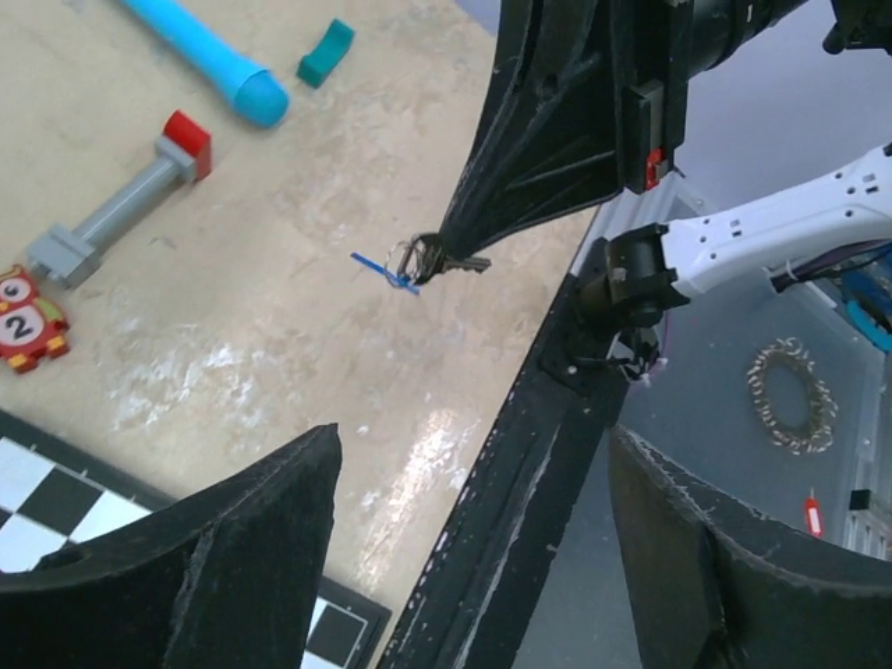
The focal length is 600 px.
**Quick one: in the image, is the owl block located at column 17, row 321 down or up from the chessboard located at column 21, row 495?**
up

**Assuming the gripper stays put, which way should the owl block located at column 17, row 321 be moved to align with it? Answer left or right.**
right

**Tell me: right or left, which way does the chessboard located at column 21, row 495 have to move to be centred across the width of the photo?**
right

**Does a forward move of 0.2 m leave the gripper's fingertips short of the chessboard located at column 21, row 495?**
nope

